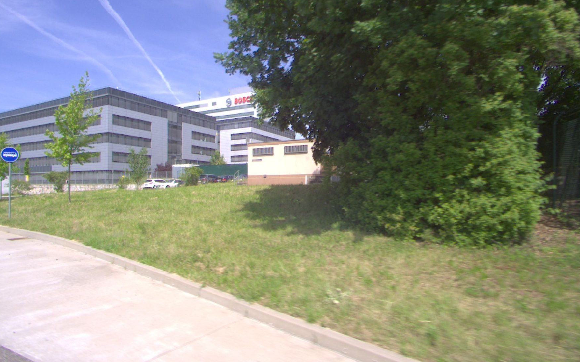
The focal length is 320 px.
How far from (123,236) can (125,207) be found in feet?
17.7

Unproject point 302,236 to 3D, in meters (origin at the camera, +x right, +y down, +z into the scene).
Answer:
(0.27, 1.16, 6.93)

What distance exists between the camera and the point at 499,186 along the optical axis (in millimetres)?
5870

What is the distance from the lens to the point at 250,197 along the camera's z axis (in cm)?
1490

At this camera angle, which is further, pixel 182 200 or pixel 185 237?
pixel 182 200

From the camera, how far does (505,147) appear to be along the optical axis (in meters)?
5.75

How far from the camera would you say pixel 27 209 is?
48.9 feet

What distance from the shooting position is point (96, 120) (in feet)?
55.6

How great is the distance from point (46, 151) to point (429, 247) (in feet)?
58.7

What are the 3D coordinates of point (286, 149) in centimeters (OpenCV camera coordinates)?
(-27, -237, 2520)

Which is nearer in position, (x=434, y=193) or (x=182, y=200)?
(x=434, y=193)

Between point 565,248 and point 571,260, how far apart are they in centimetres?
82

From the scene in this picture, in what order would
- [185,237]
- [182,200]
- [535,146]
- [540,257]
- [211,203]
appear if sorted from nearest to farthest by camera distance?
[540,257] → [535,146] → [185,237] → [211,203] → [182,200]

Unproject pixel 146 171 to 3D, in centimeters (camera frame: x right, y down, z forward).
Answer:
(-1650, -98, 3661)

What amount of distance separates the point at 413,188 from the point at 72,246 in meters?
8.18

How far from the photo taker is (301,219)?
891 centimetres

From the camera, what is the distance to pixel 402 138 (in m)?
6.87

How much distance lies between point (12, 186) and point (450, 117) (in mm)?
57108

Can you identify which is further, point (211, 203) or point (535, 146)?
point (211, 203)

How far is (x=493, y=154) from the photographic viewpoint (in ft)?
19.2

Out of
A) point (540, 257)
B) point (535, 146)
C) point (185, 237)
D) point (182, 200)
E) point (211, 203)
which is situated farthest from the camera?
point (182, 200)

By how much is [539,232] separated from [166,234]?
7.81 meters

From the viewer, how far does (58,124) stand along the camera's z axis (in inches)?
627
